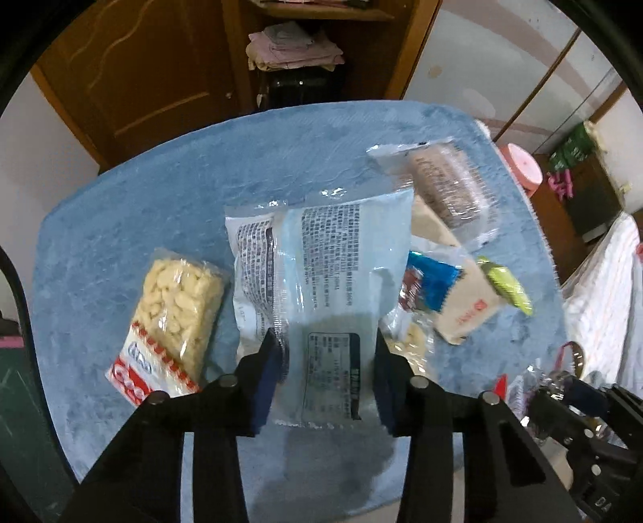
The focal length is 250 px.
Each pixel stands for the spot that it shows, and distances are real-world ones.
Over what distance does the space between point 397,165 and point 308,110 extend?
0.399ft

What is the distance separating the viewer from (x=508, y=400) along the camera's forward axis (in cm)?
16.7

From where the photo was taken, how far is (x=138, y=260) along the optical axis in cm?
17.5

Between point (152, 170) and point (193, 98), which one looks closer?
point (152, 170)

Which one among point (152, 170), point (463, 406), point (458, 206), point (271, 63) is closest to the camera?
point (463, 406)

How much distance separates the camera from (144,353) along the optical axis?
115mm

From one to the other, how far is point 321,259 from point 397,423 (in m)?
0.08

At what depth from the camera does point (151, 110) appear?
769 millimetres

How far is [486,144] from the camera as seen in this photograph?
0.25m

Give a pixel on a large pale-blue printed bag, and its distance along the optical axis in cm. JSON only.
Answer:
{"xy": [322, 277], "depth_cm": 11.5}

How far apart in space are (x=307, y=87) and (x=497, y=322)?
83.5cm

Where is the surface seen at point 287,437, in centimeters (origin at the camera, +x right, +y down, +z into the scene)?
(-2.4, 12.1, 15.2)

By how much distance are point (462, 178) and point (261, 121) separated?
0.674 ft

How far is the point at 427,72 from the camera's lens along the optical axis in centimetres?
47.6

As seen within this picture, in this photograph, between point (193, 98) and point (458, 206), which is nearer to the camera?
point (458, 206)

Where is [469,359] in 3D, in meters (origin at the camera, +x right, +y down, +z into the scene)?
(0.129, 0.074, 0.176)

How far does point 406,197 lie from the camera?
123 millimetres

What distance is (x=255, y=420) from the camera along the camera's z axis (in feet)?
0.22
